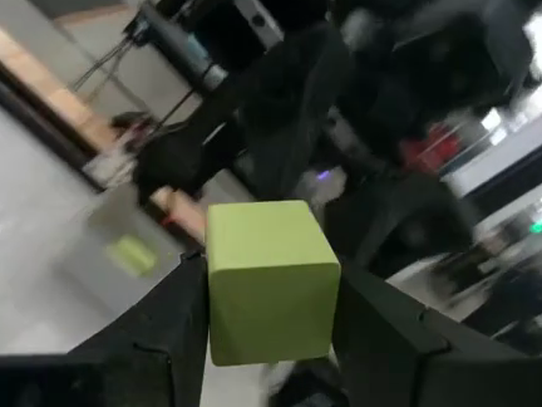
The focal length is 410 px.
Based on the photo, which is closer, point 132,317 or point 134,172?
point 132,317

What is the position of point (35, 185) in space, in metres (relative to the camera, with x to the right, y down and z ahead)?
(-0.328, -0.025, 0.536)

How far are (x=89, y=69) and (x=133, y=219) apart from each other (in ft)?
7.400

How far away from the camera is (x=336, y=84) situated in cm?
18.0

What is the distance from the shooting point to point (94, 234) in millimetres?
566

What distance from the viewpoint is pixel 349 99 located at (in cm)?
21.0

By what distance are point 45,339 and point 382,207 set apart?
1.312ft

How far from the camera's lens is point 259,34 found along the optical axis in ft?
0.638

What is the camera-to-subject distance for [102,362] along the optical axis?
0.121ft

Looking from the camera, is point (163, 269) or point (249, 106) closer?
point (249, 106)

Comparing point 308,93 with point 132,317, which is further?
point 308,93

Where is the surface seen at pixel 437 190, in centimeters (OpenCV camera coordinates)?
(8.3, -0.7, 21.2)

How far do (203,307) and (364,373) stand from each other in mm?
35

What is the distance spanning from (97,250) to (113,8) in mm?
3477

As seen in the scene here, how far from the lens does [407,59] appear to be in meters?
0.206

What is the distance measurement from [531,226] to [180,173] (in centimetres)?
434.0

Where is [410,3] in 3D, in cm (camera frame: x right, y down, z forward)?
(8.0, -11.5, 24.0)

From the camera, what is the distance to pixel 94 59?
101.15 inches

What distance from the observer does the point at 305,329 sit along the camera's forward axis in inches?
3.89

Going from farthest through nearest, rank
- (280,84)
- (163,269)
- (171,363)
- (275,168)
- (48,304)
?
(163,269)
(48,304)
(280,84)
(275,168)
(171,363)

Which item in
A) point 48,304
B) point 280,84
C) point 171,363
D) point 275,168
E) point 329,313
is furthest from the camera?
point 48,304

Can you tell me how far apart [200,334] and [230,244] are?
0.023m

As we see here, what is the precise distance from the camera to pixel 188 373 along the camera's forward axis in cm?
7.4
